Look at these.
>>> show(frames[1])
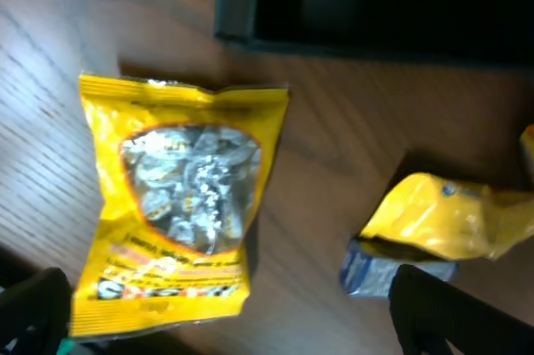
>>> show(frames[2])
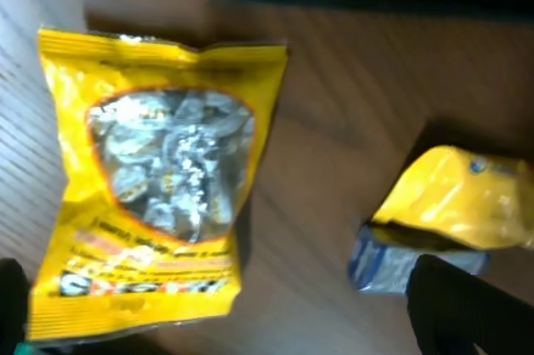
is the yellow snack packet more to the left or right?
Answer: Left.
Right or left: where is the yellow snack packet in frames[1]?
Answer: Left.
